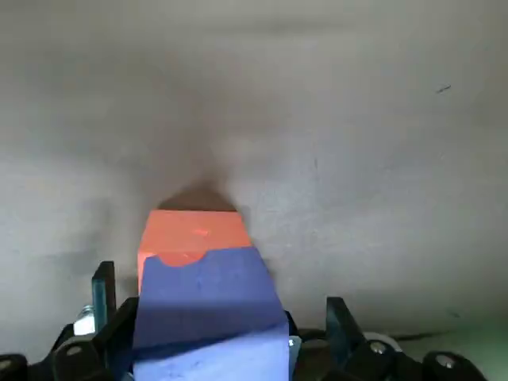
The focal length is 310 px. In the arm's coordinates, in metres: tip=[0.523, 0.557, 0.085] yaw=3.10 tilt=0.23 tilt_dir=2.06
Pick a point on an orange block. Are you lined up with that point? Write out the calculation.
Orange block: pixel (178, 236)
Spot straight below the gripper: (231, 233)
Gap right in the image ≈ -0.031 m
Gap up in the image ≈ 0.024 m
Image right, in the arm's axes = (cos(yaw), sin(yaw)) = (cos(3.10), sin(3.10)) = (-0.999, 0.042)
Image up, in the arm's axes = (-sin(yaw), cos(yaw)) = (-0.042, -0.999)
Move = gap right × image right + gap up × image up = -0.031 × (-0.999, 0.042) + 0.024 × (-0.042, -0.999) = (0.030, -0.025) m
Goal = tip + move = (0.523, 0.557) + (0.030, -0.025) = (0.553, 0.532) m
Length of the move = √(0.030² + (-0.025)²) = 0.039 m
Lined up (within 0.02 m)? 0.039 ≥ 0.02, so no
